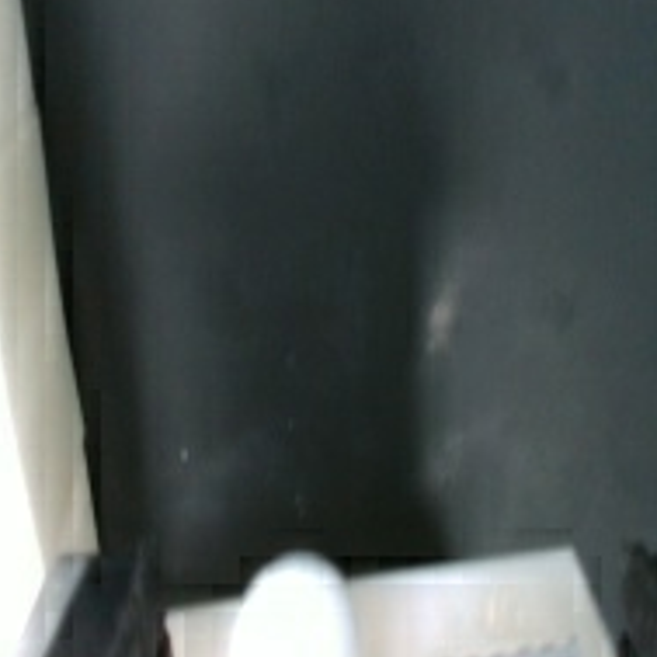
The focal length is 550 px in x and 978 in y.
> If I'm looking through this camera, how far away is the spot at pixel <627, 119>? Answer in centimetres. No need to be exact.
14 cm
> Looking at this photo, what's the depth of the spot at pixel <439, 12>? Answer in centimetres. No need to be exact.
12 cm
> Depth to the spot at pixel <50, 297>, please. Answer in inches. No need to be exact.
5 in
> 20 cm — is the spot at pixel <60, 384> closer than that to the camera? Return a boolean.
true
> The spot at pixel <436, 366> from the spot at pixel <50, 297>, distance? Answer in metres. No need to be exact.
0.10 m
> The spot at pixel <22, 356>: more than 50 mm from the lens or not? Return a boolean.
true
